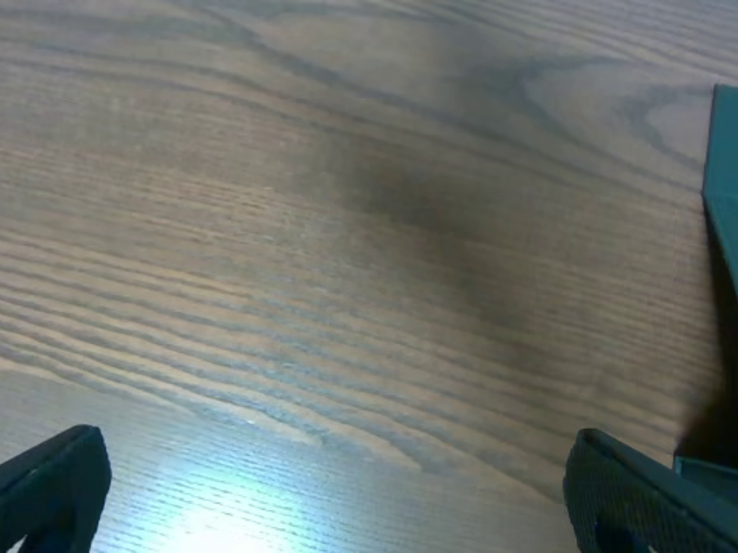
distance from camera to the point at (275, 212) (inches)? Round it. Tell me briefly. It's 12 inches away.
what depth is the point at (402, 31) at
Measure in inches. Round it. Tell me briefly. It's roughly 13 inches from the lens.
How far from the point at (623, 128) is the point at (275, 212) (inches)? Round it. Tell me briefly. Around 9 inches.
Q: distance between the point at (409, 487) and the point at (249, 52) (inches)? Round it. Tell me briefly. It comes to 12 inches.
